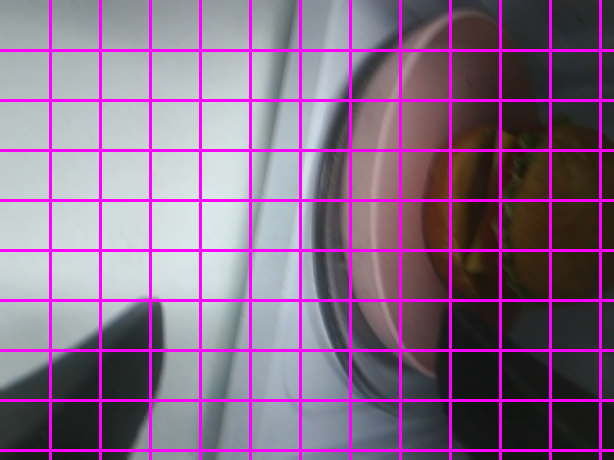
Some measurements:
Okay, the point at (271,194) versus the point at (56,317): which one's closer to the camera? The point at (56,317)
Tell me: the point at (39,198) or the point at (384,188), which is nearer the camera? The point at (39,198)
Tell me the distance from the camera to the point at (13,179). 18.7 centimetres
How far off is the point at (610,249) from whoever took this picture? 23.0 centimetres
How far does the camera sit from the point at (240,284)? 26.2 centimetres
